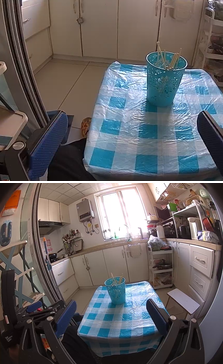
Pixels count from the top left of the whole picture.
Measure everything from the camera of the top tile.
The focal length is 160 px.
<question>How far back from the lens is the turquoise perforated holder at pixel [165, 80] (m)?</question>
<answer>It's about 0.46 m away.</answer>
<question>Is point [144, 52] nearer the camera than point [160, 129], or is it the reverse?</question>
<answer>That would be point [160, 129].</answer>
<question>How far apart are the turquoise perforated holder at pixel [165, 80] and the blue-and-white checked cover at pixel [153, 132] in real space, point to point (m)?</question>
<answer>Around 0.16 m, point to point.</answer>
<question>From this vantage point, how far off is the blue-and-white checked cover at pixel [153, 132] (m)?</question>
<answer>The depth is 0.46 m.</answer>
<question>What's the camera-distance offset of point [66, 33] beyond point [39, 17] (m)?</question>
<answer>0.23 m farther.</answer>
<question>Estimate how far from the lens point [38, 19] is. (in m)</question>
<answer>Roughly 1.26 m from the viewpoint.</answer>
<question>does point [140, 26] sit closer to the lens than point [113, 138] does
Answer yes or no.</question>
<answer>no</answer>
